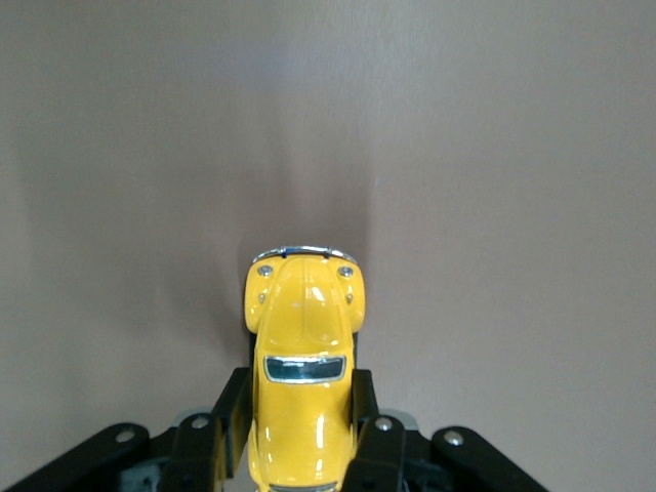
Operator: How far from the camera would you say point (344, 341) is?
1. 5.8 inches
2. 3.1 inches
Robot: 1
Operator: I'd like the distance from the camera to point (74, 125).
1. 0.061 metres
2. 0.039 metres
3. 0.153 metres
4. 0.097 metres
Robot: 3
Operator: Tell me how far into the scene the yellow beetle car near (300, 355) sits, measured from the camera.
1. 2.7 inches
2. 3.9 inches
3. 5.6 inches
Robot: 3
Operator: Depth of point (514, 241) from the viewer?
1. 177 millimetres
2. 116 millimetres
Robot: 1
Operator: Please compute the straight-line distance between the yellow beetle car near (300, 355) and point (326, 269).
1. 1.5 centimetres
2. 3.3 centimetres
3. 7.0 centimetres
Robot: 2
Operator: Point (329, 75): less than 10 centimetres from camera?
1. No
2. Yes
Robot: 1
